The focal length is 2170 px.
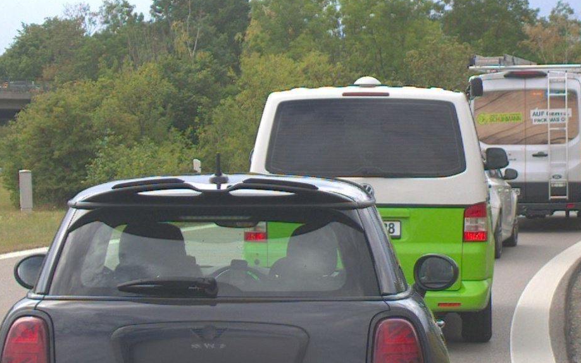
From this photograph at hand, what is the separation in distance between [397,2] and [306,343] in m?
73.1

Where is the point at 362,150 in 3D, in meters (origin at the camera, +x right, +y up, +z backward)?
(0.60, 0.25, -18.05)

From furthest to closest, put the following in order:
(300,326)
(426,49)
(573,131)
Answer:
1. (426,49)
2. (573,131)
3. (300,326)

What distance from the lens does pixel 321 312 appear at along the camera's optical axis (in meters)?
7.25

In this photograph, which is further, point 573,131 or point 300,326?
point 573,131

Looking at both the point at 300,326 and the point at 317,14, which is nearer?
the point at 300,326

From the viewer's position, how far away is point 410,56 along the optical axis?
79.9m

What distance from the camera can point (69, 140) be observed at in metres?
67.4

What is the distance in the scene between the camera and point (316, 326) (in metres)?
7.33

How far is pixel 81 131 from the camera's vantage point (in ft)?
220

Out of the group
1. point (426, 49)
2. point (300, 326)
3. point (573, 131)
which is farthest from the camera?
point (426, 49)

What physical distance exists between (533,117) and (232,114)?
35.2m

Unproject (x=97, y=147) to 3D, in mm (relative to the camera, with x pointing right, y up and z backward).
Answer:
(-5969, 1035, -66949)

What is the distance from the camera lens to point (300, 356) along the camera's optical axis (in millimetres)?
7265

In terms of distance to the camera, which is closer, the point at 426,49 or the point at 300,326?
the point at 300,326

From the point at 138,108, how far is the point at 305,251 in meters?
67.5

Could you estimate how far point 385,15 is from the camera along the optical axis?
259 ft

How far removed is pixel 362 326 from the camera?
24.0 feet

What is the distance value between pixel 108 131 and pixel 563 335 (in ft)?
165

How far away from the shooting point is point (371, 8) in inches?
3097

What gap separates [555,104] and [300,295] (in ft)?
85.8

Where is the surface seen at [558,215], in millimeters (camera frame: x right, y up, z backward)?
(4209, -525, -34106)

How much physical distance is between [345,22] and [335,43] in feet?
3.90
